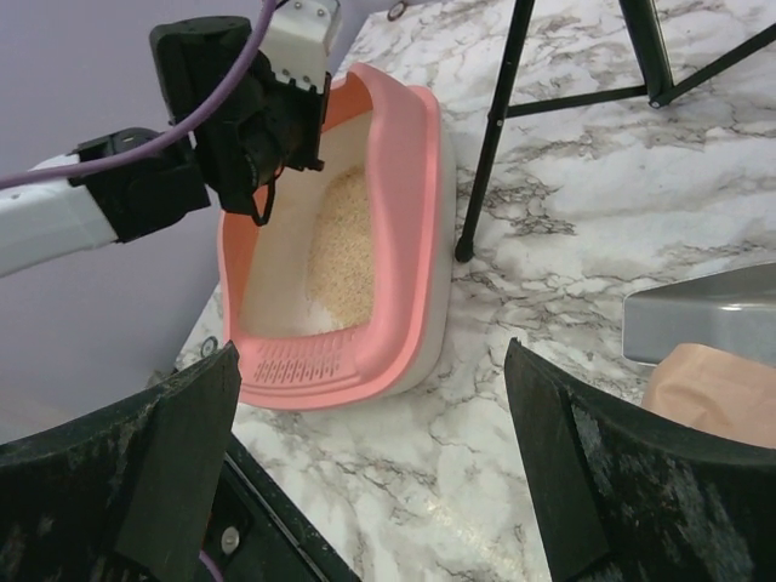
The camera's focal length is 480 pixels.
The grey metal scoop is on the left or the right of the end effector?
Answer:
Should be right.
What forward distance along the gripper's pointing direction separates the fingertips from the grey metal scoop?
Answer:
Roughly 12.9 cm ahead of the tips.
